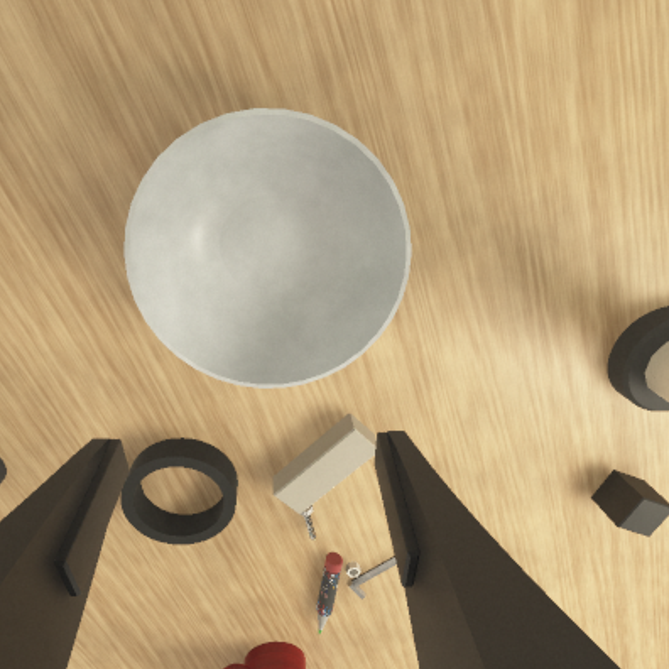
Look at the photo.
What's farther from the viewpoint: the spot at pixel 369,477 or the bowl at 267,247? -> spot at pixel 369,477
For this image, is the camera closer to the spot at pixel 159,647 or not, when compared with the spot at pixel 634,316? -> nope
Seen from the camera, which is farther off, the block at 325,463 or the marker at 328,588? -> marker
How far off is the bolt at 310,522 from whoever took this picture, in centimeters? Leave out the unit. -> 41.4
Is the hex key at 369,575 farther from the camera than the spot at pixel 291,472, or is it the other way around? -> hex key at 369,575
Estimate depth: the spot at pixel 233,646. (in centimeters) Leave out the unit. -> 48.7
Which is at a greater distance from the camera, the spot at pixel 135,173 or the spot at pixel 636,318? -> spot at pixel 636,318
